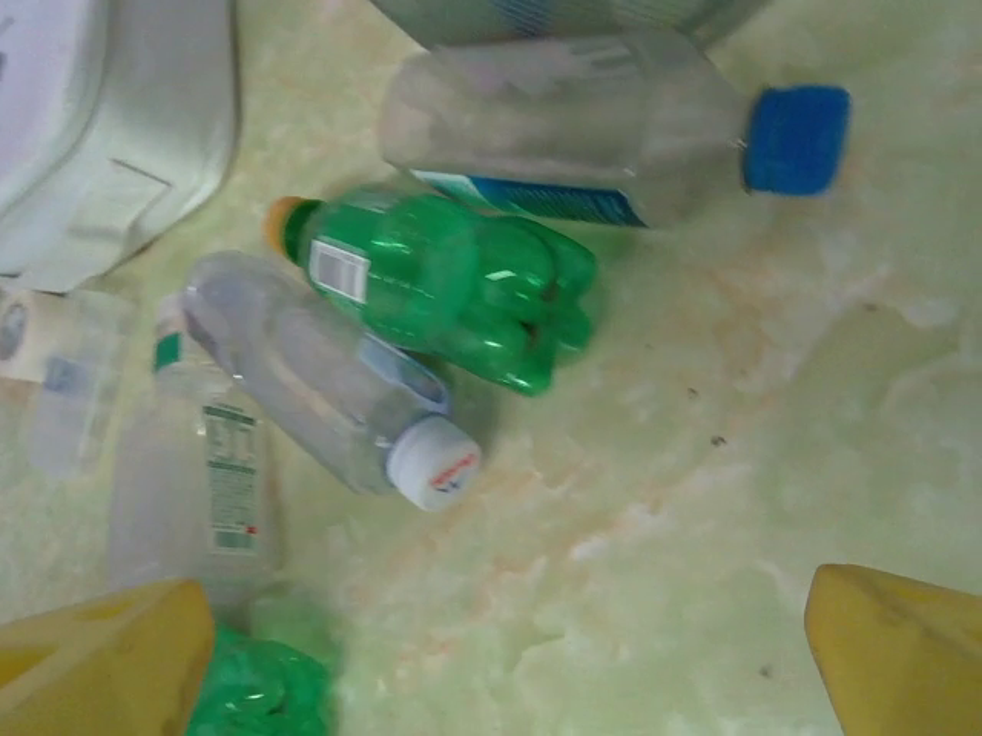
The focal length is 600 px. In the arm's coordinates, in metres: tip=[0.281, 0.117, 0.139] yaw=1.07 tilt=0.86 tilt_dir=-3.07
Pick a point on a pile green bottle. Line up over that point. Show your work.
Pile green bottle: pixel (447, 282)
Going straight down, the gripper lands at: (710, 558)
Offset right in the image ≈ -0.061 m
Offset up in the image ≈ 0.091 m
Image right, in the arm's axes = (cos(yaw), sin(yaw)) = (cos(1.07), sin(1.07)) = (0.480, 0.877)
Image up, in the arm's axes = (-sin(yaw), cos(yaw)) = (-0.877, 0.480)
Move = offset right × image right + offset up × image up = -0.061 × (0.480, 0.877) + 0.091 × (-0.877, 0.480) = (-0.109, -0.010) m
New position = tip + move = (0.281, 0.117) + (-0.109, -0.010) = (0.172, 0.107) m
Length of the move = √((-0.109)² + (-0.010)²) = 0.109 m
Lined up already (within 0.02 m)? 0.109 ≥ 0.02, so no
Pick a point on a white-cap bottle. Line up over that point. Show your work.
White-cap bottle: pixel (330, 385)
Going straight down, the gripper lands at: (710, 558)
Offset right in the image ≈ -0.119 m
Offset up in the image ≈ 0.064 m
Image right, in the arm's axes = (cos(yaw), sin(yaw)) = (cos(1.07), sin(1.07)) = (0.480, 0.877)
Image up, in the arm's axes = (-sin(yaw), cos(yaw)) = (-0.877, 0.480)
Move = offset right × image right + offset up × image up = -0.119 × (0.480, 0.877) + 0.064 × (-0.877, 0.480) = (-0.113, -0.074) m
New position = tip + move = (0.281, 0.117) + (-0.113, -0.074) = (0.168, 0.043) m
Length of the move = √((-0.113)² + (-0.074)²) = 0.135 m
Lined up already (within 0.02 m)? 0.135 ≥ 0.02, so no
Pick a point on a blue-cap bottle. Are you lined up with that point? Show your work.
Blue-cap bottle: pixel (599, 129)
Going straight down, the gripper lands at: (710, 558)
Offset right in the image ≈ -0.006 m
Offset up in the image ≈ 0.129 m
Image right, in the arm's axes = (cos(yaw), sin(yaw)) = (cos(1.07), sin(1.07)) = (0.480, 0.877)
Image up, in the arm's axes = (-sin(yaw), cos(yaw)) = (-0.877, 0.480)
Move = offset right × image right + offset up × image up = -0.006 × (0.480, 0.877) + 0.129 × (-0.877, 0.480) = (-0.116, 0.057) m
New position = tip + move = (0.281, 0.117) + (-0.116, 0.057) = (0.165, 0.174) m
Length of the move = √((-0.116)² + 0.057²) = 0.129 m
Lined up (within 0.02 m)? 0.129 ≥ 0.02, so no
